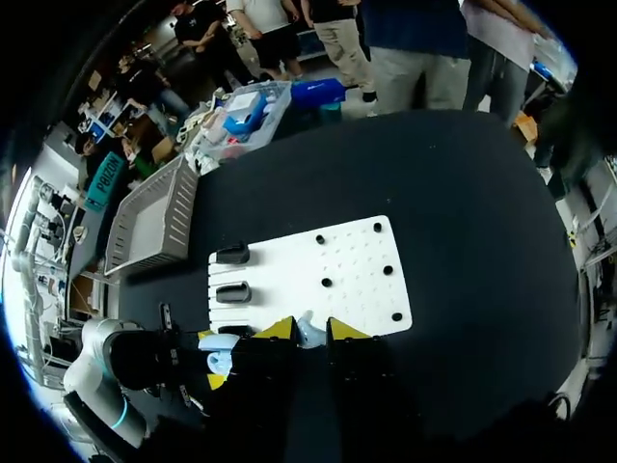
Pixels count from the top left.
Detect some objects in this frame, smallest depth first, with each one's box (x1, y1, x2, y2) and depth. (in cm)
- white pegboard: [208, 216, 412, 336], 26.0 cm
- black plastic handle: [216, 282, 252, 304], 26.1 cm
- black plastic handle: [216, 242, 251, 264], 27.9 cm
- gray plastic basket: [105, 156, 198, 278], 43.4 cm
- blue plastic container: [223, 93, 267, 136], 59.1 cm
- clear plastic bin: [189, 81, 292, 161], 61.8 cm
- blue plastic container: [291, 78, 346, 109], 99.2 cm
- cardboard box: [151, 137, 176, 164], 133.6 cm

